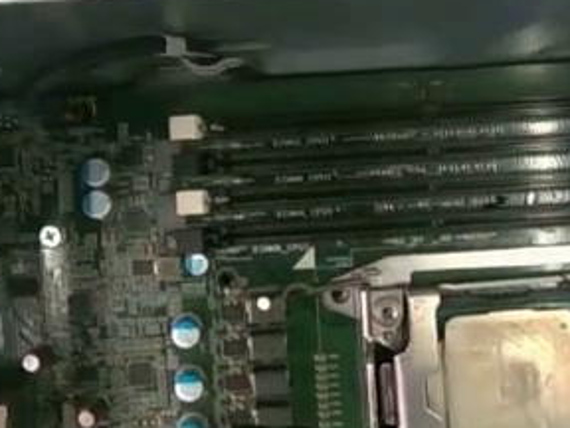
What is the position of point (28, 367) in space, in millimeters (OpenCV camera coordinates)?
(-70, 42, 214)

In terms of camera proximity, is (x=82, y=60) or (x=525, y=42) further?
(x=525, y=42)

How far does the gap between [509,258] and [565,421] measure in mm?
47

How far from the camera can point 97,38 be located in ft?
0.537

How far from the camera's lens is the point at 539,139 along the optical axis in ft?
0.760

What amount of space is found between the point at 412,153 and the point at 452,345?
0.180ft

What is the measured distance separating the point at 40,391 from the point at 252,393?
0.061m

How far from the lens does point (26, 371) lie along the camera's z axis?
22.2 cm

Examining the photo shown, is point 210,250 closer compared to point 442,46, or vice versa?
point 442,46

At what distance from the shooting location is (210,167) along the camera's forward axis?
218 mm

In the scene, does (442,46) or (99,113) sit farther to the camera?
(99,113)

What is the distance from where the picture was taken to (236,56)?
204 millimetres

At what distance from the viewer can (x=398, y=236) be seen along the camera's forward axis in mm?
231

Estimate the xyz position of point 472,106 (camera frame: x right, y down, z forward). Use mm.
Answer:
(54, -31, 230)

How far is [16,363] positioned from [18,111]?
0.072 meters

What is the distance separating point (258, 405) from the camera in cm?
22.7

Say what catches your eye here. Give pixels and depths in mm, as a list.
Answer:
- dull-metal cpu cover (392, 367): 227 mm

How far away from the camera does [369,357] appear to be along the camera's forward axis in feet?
0.747
